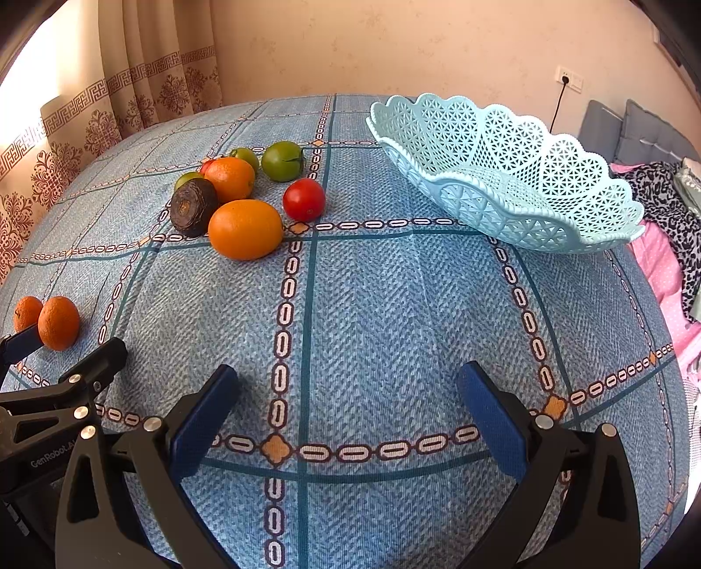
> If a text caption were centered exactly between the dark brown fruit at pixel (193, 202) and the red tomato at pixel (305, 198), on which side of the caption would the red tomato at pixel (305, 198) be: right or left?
Right.
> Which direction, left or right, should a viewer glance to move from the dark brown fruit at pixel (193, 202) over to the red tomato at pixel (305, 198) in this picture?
Right.
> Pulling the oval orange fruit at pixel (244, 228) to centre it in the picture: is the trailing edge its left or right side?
Left.
